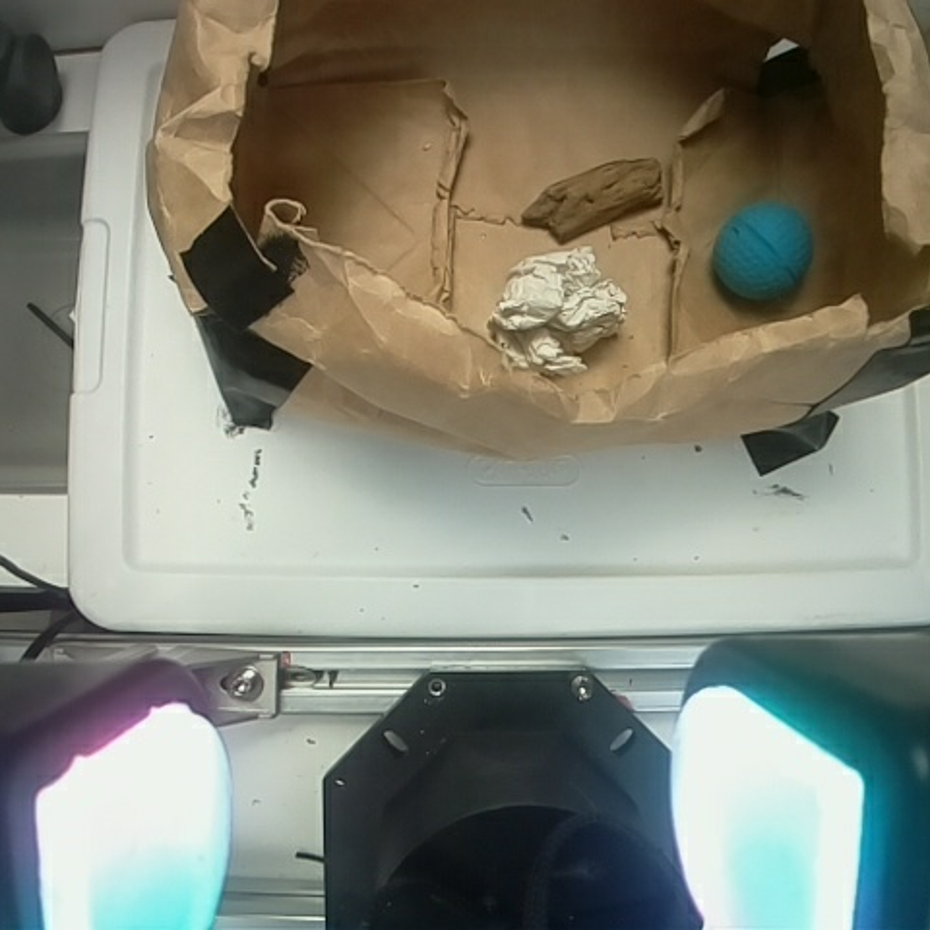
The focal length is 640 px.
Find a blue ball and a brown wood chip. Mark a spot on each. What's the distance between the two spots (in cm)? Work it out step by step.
Blue ball: at (760, 252), depth ~ 25.7 cm
Brown wood chip: at (597, 192), depth ~ 27.7 cm
Offset in the image plane ~ 7.0 cm
Depth offset = 27.7 - 25.7 = 2.0 cm
Total distance = sqrt(offset in the image plane**2 + depth offset**2) = sqrt(7.0**2 + 2.0**2) = 7.3 cm
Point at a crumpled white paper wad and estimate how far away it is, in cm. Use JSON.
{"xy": [557, 307], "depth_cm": 24.6}
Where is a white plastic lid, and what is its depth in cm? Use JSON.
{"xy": [514, 533], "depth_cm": 28.3}
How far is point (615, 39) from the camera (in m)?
0.283
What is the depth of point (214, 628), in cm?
28.2
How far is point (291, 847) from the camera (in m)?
0.277
